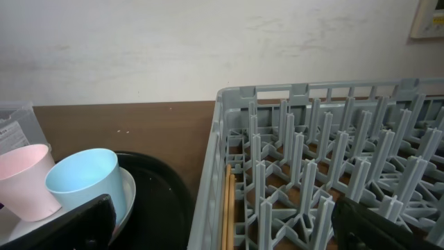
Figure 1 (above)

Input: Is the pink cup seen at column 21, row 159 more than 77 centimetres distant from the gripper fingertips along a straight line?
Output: No
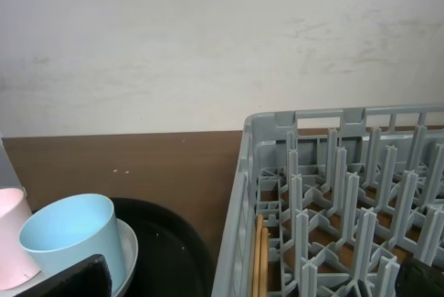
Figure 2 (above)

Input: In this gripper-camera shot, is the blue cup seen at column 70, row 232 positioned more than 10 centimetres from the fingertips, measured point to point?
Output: Yes
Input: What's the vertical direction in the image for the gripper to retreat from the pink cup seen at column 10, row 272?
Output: Up
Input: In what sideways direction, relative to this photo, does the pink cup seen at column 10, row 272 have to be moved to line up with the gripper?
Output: Right
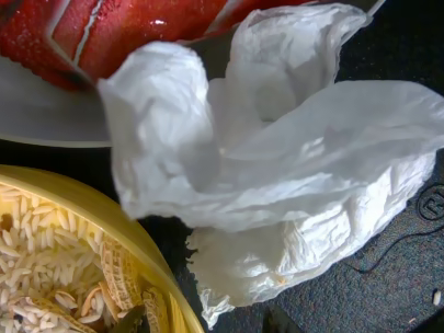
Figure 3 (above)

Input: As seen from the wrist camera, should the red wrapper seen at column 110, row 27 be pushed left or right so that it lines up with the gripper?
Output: Right
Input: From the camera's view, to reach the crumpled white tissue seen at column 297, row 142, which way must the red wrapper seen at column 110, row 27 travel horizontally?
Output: Right
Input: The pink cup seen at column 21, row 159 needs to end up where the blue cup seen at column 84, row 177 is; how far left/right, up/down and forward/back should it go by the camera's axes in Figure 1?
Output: Right 10.0 centimetres, then down 2.0 centimetres, then back 2.1 centimetres
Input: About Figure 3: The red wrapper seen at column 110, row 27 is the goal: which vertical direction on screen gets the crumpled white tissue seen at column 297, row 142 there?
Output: Up
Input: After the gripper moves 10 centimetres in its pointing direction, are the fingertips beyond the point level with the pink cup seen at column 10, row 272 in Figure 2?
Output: No
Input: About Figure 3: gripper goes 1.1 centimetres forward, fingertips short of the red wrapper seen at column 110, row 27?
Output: Yes
